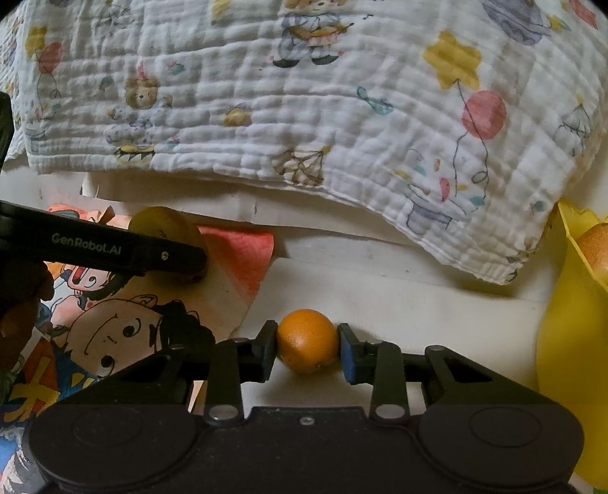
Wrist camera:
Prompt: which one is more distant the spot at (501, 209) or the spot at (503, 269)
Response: spot at (503, 269)

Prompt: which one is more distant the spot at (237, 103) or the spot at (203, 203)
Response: spot at (203, 203)

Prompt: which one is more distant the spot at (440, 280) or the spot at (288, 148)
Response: spot at (440, 280)

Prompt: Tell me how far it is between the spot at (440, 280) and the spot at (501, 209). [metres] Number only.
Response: 0.090

